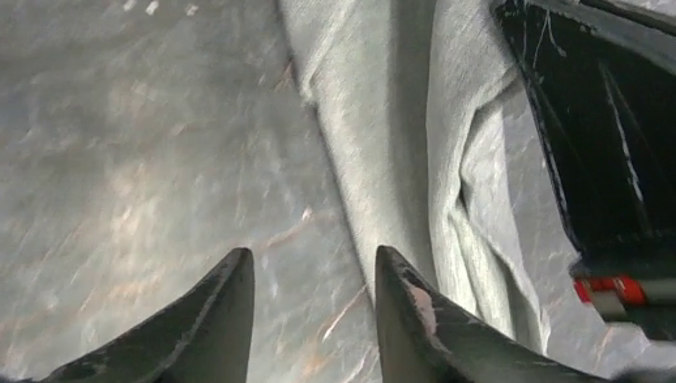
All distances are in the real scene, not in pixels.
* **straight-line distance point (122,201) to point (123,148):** 1.9 centimetres
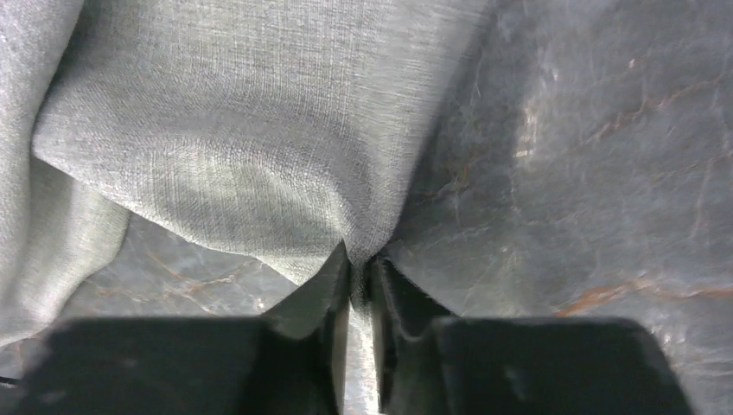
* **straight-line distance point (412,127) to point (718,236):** 10.3 centimetres
